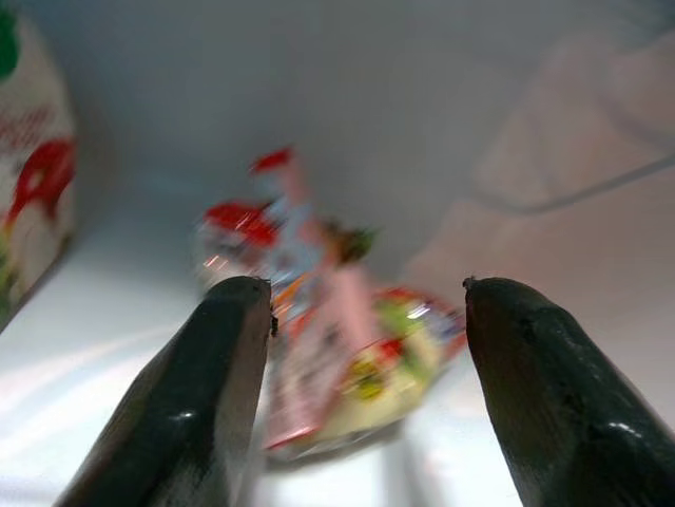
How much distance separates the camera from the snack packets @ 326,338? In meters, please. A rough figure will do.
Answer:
Looks like 0.12 m.
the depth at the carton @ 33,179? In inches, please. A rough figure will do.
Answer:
Somewhere near 6 in.
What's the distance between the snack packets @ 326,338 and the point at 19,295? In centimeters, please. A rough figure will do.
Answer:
Looks like 11 cm.
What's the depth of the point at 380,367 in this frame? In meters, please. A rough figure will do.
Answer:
It's 0.12 m away.
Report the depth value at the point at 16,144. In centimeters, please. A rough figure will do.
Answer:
About 14 cm.
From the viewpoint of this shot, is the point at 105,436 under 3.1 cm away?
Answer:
no
